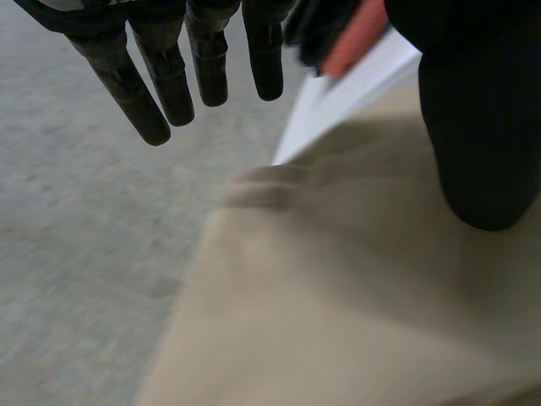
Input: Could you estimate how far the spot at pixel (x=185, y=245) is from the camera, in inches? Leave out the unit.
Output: 24.9
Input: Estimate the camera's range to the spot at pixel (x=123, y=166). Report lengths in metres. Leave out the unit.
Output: 0.619
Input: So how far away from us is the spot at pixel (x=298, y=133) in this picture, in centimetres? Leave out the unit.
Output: 65.0
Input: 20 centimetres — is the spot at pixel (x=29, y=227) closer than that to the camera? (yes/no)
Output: No
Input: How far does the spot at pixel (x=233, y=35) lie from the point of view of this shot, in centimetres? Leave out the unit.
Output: 80.9
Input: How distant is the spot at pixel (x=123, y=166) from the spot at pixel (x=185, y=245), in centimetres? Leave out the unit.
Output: 18.8
